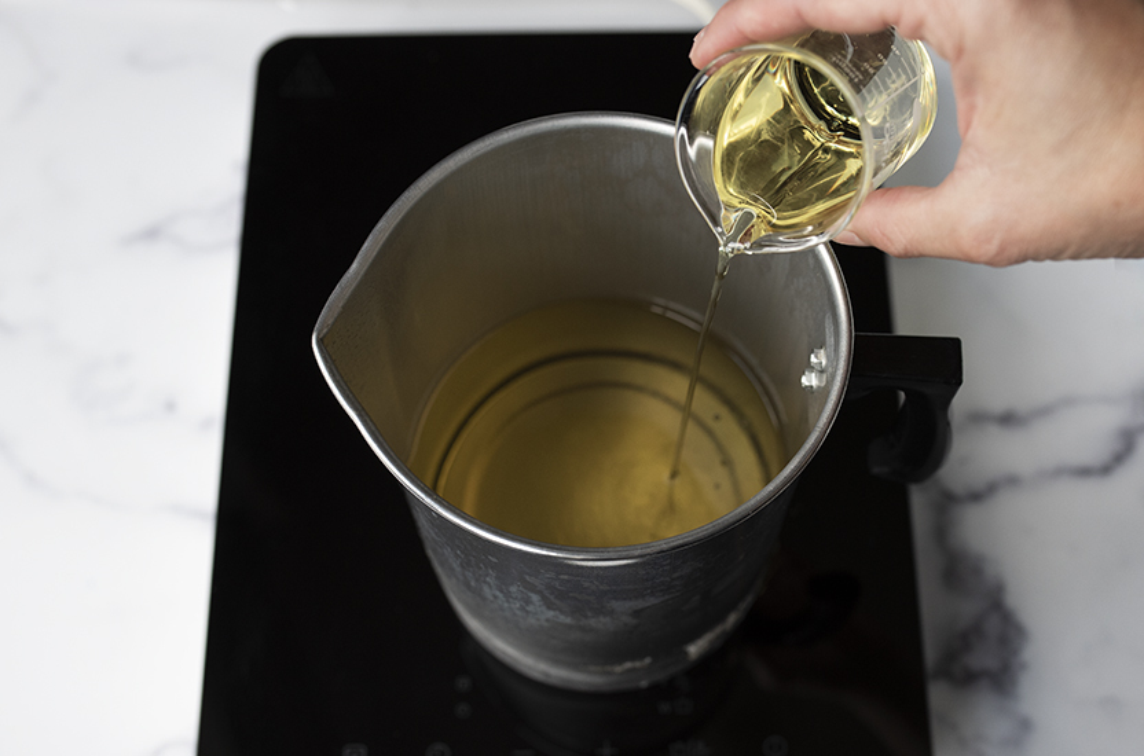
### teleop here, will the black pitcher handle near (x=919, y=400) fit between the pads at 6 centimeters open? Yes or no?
yes

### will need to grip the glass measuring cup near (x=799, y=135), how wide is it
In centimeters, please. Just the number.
5.3

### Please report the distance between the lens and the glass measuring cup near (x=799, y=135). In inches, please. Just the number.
14.7

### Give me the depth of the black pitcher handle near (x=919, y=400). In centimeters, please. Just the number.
34.9

